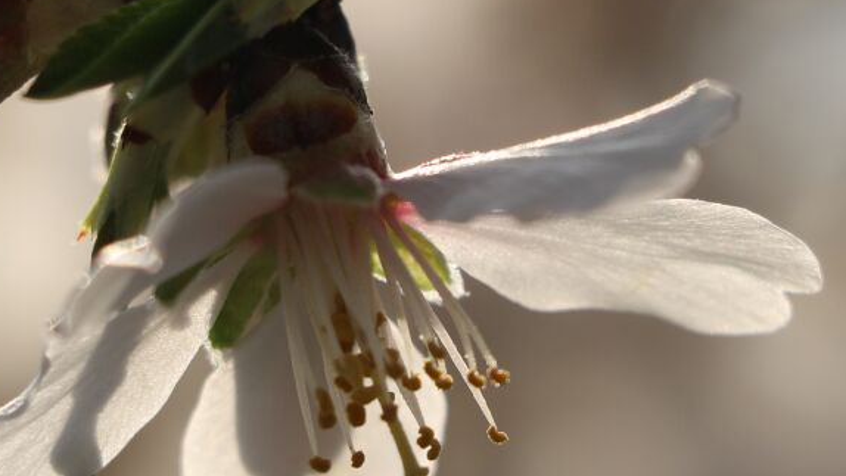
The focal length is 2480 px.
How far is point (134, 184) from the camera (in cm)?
8.1
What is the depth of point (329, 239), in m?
0.09
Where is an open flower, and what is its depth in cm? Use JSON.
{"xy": [352, 324], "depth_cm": 9.6}
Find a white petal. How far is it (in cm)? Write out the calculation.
Location: (643, 266)
Endpoints: (426, 232), (823, 274)
Apparent span = √((823 - 426)² + (274 - 232)²) = 399 px
Actual span ≈ 1.5 cm
Distance from the camera = focal length × actual span / apparent span = 2480 × 1.5 / 399 = 9.3 cm
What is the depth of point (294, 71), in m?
0.08
